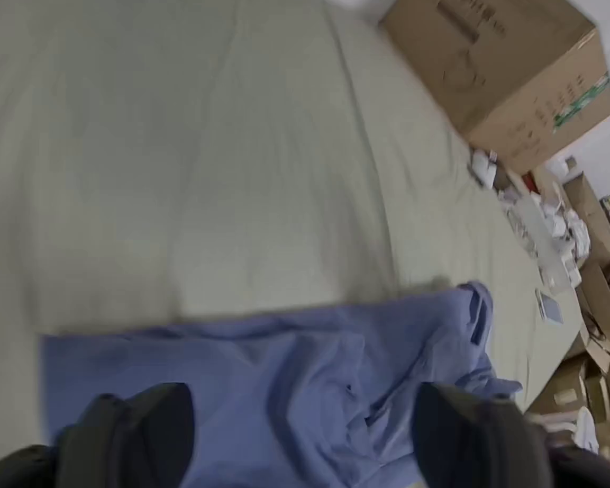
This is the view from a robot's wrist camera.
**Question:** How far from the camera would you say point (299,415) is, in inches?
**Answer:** Depth: 7.8 inches.

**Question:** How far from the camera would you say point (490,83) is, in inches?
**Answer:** Depth: 23.7 inches.

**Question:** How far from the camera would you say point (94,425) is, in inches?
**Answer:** Depth: 2.5 inches.

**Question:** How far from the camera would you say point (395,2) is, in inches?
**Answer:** Depth: 32.7 inches.

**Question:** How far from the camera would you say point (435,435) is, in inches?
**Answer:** Depth: 3.1 inches.

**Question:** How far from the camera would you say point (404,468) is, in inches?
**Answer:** Depth: 8.5 inches.

